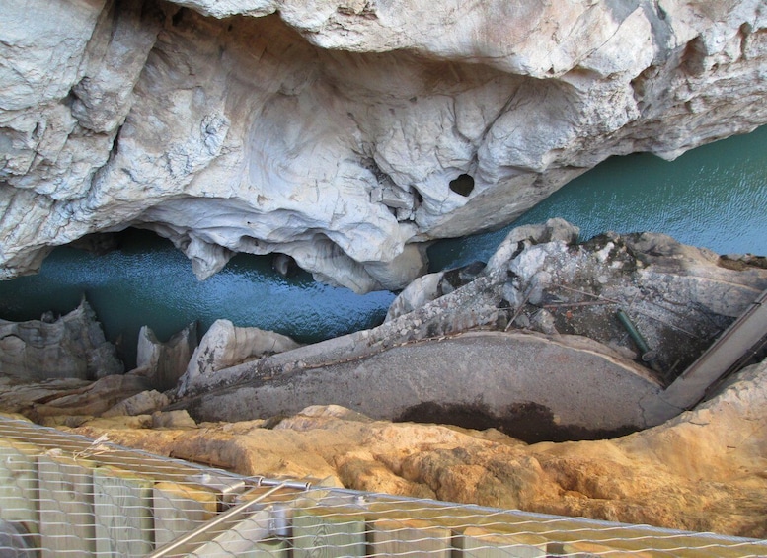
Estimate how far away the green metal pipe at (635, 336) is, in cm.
383.7
